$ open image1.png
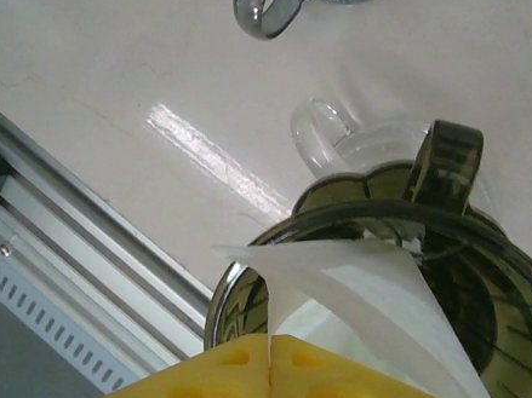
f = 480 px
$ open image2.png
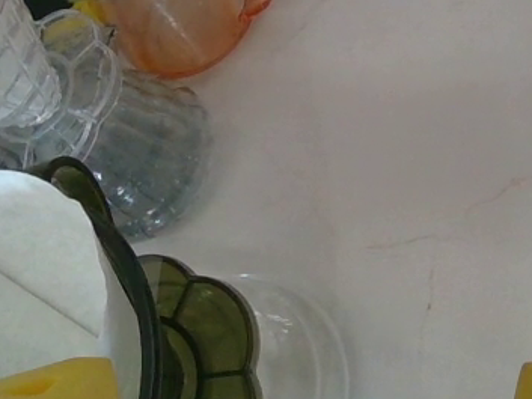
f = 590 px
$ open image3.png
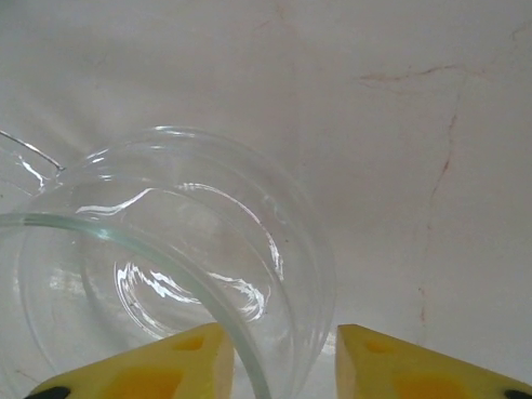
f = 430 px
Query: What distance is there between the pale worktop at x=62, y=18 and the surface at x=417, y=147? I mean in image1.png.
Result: 10.0 inches
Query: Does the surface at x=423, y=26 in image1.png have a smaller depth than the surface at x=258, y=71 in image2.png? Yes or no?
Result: Yes
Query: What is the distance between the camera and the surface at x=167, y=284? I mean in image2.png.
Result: 9.3 inches
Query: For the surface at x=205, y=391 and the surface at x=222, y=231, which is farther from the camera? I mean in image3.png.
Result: The surface at x=222, y=231
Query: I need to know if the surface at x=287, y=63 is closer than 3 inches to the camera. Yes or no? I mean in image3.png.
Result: No
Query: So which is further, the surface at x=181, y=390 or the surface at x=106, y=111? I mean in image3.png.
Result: The surface at x=106, y=111
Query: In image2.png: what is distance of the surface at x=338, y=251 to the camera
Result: 12.5 inches
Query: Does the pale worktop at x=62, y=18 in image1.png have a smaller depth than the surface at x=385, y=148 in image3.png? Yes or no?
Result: No
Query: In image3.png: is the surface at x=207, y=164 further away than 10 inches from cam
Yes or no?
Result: No
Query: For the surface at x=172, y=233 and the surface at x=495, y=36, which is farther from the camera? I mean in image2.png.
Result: The surface at x=172, y=233
